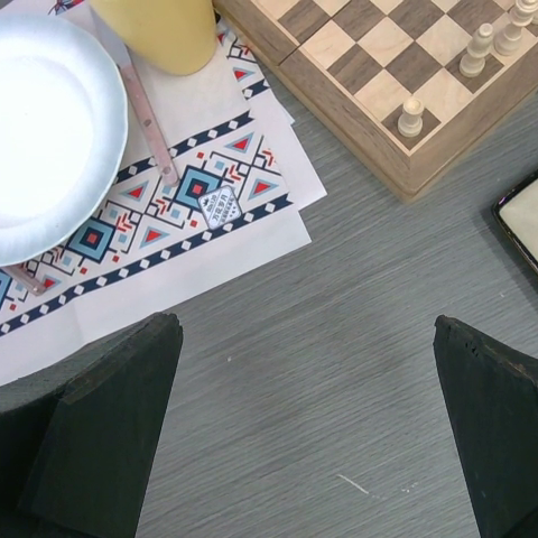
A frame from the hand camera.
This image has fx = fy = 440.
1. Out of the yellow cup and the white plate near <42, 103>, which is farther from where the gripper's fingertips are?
The white plate.
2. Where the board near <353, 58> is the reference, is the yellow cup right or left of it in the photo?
Left.
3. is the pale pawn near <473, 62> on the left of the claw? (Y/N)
N.
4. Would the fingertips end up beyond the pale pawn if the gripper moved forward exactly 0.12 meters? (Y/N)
N.
